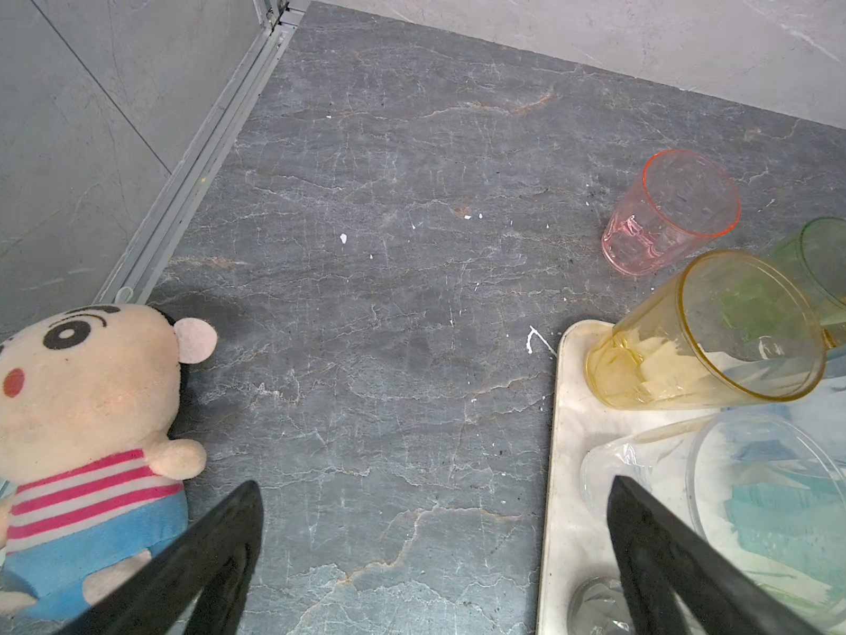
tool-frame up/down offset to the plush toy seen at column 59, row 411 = Down: 52mm.
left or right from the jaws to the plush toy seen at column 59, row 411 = Left.
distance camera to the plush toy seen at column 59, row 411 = 199mm.
